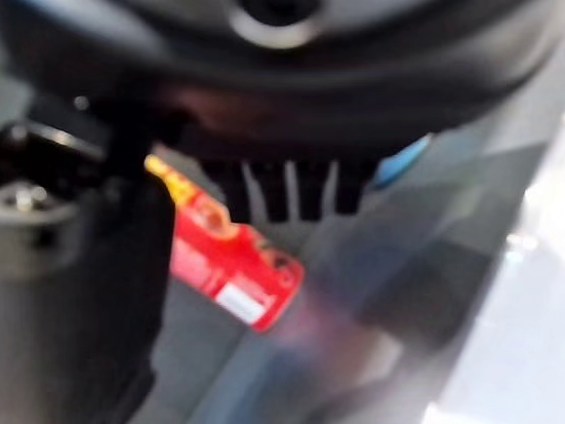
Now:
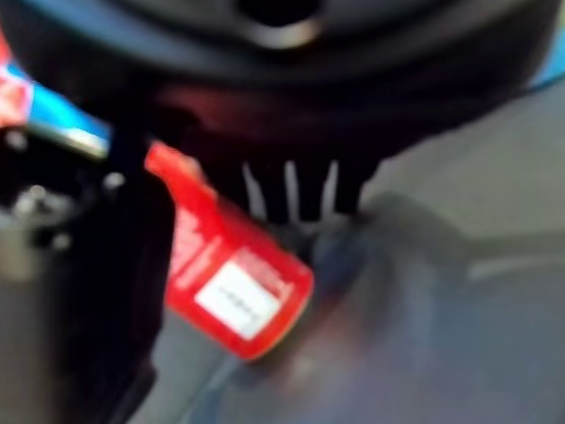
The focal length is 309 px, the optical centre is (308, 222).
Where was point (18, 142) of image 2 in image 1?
on the gripper
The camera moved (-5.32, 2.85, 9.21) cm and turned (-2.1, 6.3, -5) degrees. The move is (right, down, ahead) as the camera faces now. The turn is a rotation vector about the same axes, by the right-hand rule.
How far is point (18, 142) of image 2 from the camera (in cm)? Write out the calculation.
Match in image 1: it moves with the camera, so can't triangulate
Estimated depth ≈ 5.2 cm
